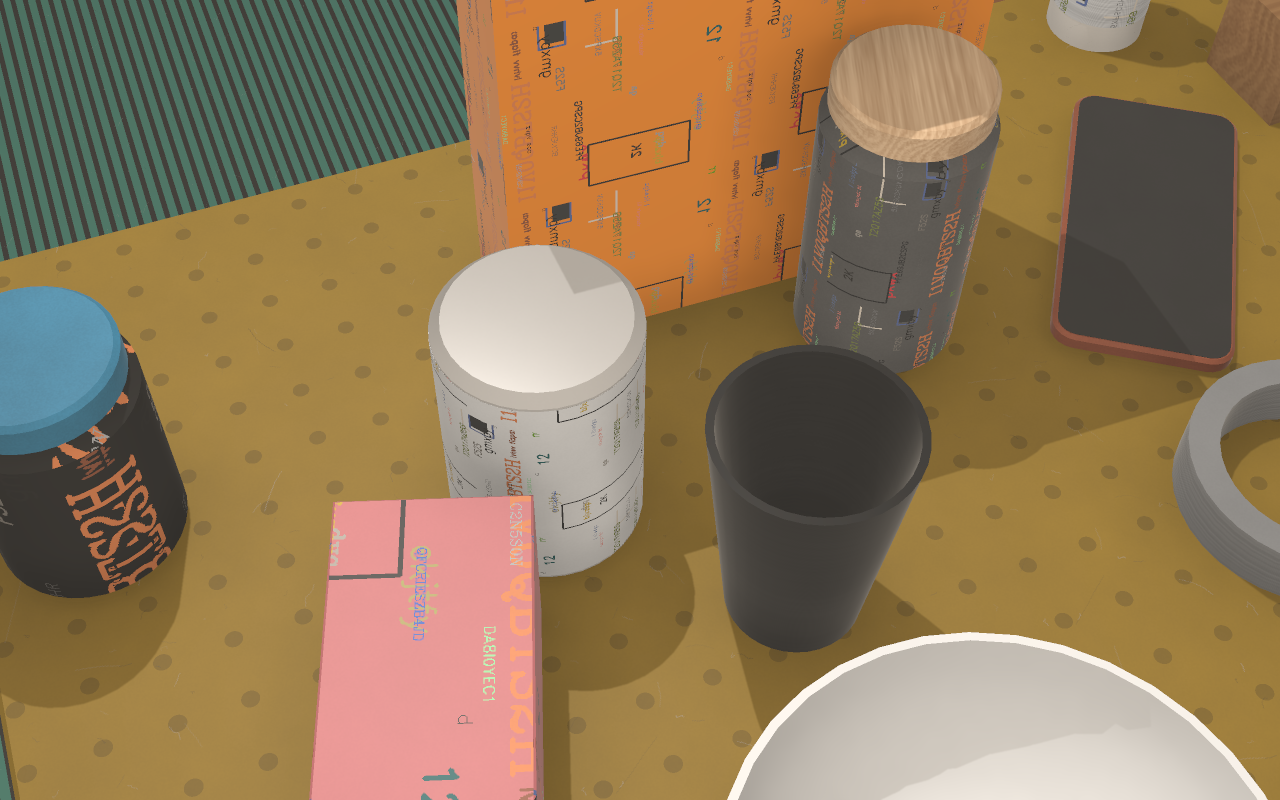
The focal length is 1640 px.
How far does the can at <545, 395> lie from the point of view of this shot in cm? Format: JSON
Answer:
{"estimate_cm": 53.3}
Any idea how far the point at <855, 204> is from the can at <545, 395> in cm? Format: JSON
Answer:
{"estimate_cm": 15.0}
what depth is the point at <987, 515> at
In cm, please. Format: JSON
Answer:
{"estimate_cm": 63.8}
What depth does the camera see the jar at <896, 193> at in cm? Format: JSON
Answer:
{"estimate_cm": 59.3}
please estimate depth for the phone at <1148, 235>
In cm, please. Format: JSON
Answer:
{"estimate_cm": 72.1}
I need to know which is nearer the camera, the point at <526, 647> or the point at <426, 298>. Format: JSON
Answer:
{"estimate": "point at <526, 647>"}
